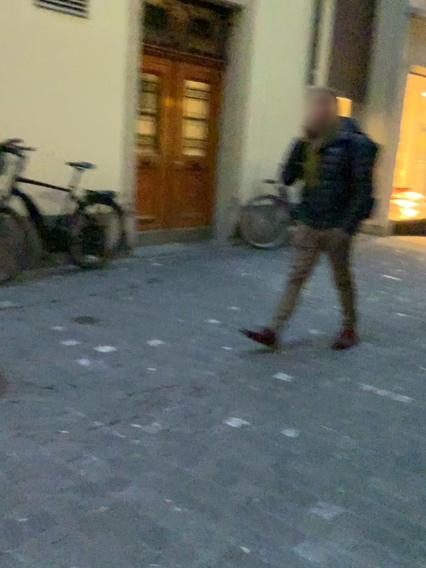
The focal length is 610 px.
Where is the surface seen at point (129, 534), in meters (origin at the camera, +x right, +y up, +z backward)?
(-0.28, -0.83, -2.00)

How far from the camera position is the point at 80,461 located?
2459mm

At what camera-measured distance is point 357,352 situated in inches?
157

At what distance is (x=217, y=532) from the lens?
2032mm

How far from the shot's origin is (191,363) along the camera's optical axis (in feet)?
11.9

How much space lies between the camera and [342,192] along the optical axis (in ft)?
12.6

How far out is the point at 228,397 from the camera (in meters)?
3.16

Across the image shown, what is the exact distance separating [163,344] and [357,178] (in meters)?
1.63

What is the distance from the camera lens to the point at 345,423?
2912 mm

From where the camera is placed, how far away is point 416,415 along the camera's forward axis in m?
3.05

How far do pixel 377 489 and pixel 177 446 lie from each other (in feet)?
2.71

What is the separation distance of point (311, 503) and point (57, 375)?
167 cm

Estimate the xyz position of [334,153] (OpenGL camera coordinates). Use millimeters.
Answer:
(740, 801, -3732)

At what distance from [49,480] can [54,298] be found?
259 cm

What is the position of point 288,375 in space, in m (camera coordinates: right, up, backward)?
(0.44, -0.53, -3.52)

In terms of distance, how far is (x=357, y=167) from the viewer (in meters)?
3.83
